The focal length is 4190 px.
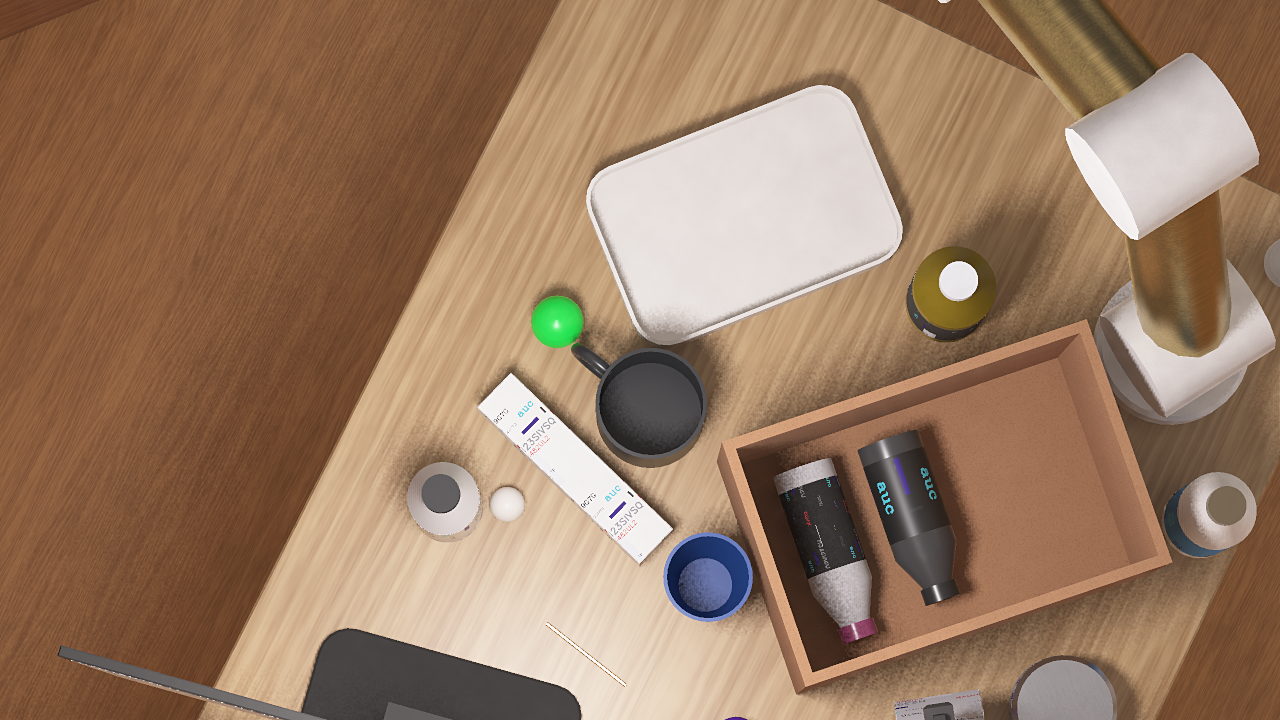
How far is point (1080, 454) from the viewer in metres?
3.414

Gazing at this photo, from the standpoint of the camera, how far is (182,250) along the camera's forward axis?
410.3 cm

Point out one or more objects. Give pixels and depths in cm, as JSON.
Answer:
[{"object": "bottle", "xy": [950, 294], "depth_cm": 329.4}]

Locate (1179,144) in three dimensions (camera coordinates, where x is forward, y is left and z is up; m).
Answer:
(2.958, -0.381, 0.152)

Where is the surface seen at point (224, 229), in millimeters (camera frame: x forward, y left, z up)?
(4105, 407, 128)

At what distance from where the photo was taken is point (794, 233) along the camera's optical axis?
3.434 metres

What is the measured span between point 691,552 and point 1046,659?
0.298m

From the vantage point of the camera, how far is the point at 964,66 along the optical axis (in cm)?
345.4

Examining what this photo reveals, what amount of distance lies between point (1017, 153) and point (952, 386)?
0.220 m

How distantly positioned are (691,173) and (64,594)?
94.6 cm

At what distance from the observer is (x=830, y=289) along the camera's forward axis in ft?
11.260

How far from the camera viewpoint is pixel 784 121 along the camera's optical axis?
344.5 centimetres

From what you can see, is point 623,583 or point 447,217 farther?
point 447,217

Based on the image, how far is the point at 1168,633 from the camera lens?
340.1 centimetres

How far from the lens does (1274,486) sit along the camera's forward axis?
160.71 inches

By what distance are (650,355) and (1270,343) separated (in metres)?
0.493

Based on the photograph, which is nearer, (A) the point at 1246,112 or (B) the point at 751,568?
(B) the point at 751,568
